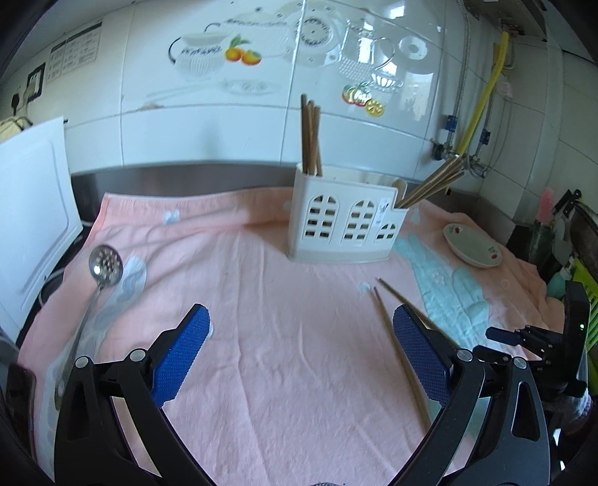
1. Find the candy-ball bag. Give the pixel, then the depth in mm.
I can't answer that: there isn't a candy-ball bag in the photo.
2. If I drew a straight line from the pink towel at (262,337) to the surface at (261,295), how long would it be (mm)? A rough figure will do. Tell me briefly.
Roughly 65mm in a straight line.
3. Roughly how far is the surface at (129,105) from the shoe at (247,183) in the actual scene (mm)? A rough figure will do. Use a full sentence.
I'd need a view that shows the shoe, and this one doesn't.
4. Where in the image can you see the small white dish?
(473,245)
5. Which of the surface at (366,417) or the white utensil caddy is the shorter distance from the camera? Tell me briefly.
Pretty sure it's the surface at (366,417).
